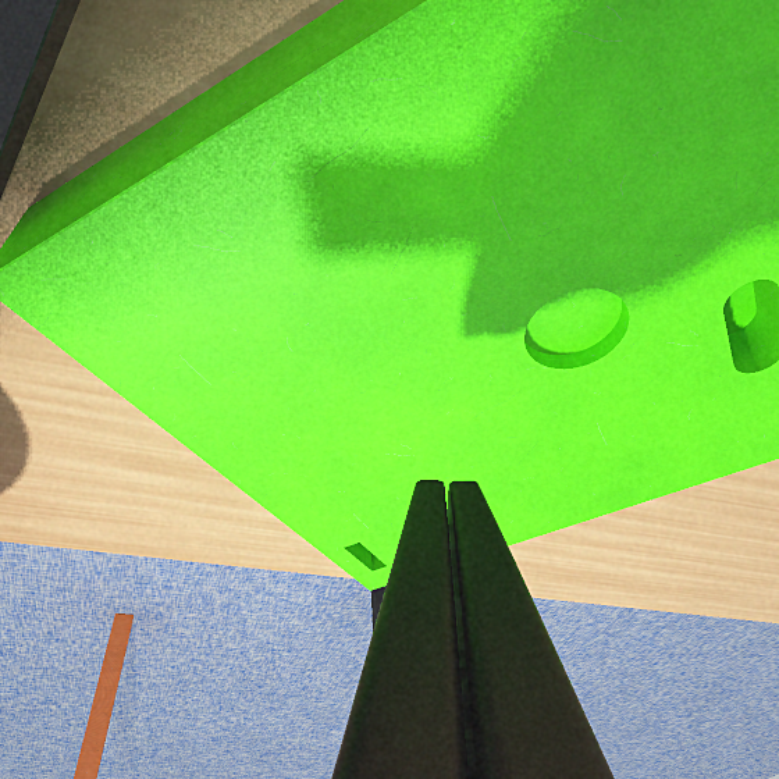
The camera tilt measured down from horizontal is 45°.
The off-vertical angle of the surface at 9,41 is 90°.
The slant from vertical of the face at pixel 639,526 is 90°.
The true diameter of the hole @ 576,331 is 3 cm.
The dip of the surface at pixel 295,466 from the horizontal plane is 0°.
